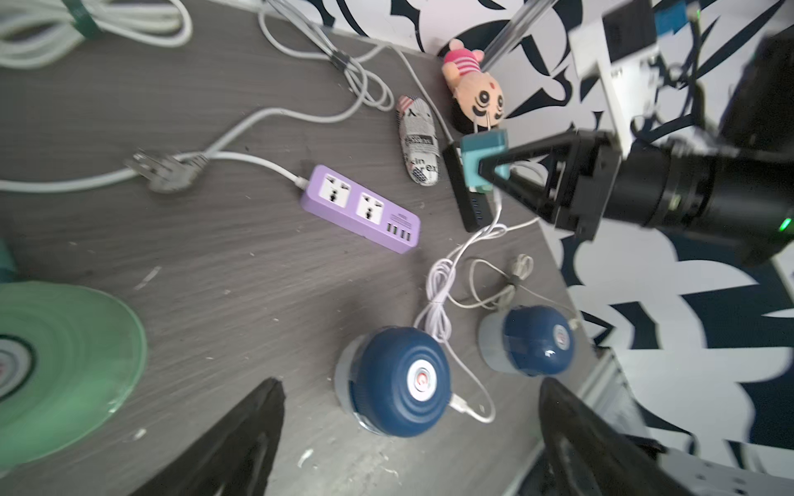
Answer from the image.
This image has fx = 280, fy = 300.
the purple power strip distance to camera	34.1 cm
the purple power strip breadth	5.5 cm
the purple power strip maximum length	15.9 cm
